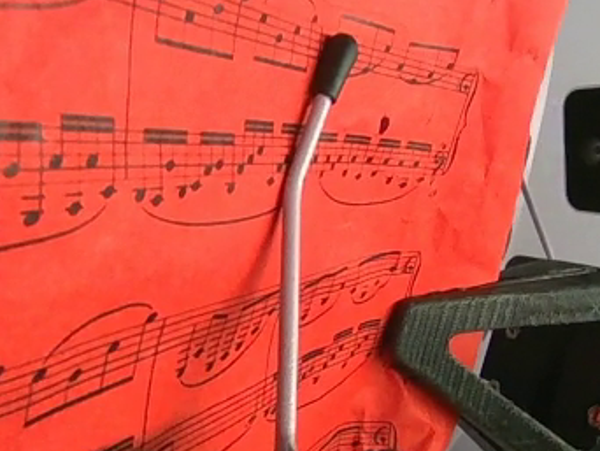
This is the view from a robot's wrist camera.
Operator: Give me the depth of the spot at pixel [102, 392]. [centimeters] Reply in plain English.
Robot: Relative to the camera, the spot at pixel [102, 392] sits at a depth of 8.0 centimeters.
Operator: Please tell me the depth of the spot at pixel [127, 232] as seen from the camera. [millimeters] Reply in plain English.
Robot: The camera is separated from the spot at pixel [127, 232] by 76 millimeters.
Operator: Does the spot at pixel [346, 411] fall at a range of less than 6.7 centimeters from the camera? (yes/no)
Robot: no
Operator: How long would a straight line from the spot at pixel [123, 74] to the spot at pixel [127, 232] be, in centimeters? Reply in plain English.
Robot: A straight line from the spot at pixel [123, 74] to the spot at pixel [127, 232] would be 1.8 centimeters long.
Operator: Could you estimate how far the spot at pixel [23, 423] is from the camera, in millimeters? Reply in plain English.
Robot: In this image, the depth of the spot at pixel [23, 423] is roughly 70 millimeters.
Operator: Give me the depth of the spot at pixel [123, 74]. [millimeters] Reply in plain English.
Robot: Along the camera's viewing axis, the spot at pixel [123, 74] is 71 millimeters out.
